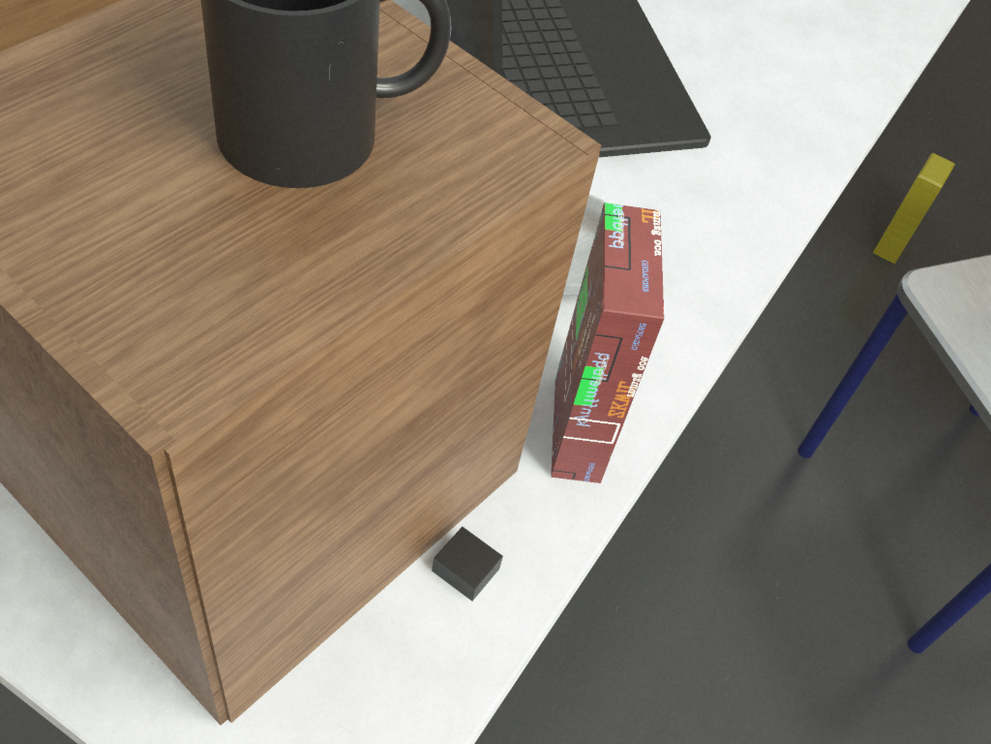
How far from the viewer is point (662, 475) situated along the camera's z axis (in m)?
1.865

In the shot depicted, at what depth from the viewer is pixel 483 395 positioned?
64.7cm

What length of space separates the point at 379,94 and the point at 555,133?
0.095 metres

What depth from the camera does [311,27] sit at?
0.443 meters

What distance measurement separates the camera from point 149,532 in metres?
0.497

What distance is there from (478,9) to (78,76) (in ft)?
1.474

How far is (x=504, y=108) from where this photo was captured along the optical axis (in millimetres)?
567

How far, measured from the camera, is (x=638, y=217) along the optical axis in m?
0.700

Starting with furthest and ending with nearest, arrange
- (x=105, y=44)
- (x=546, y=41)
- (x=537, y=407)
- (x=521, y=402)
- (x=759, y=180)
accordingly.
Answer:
(x=546, y=41) → (x=759, y=180) → (x=537, y=407) → (x=521, y=402) → (x=105, y=44)

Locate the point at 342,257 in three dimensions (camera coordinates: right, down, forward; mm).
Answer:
(-70, -53, 491)

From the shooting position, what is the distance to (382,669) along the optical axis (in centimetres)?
70.2

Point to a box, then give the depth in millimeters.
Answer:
[608, 341], 672 millimeters

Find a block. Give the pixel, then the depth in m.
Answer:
(466,563), 0.731 m

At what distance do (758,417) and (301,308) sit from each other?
63.18 inches

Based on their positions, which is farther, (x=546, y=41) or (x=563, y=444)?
(x=546, y=41)

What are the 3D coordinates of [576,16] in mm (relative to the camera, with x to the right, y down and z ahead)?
(86, -378, 1139)

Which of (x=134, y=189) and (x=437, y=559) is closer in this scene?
(x=134, y=189)

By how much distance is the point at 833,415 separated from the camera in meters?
1.815

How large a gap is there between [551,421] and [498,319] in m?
0.259
